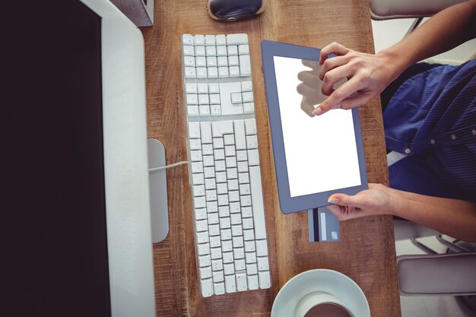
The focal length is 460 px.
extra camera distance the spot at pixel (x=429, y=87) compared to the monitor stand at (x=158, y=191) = 7 in
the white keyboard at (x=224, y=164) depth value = 30 in
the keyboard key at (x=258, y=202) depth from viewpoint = 31 in
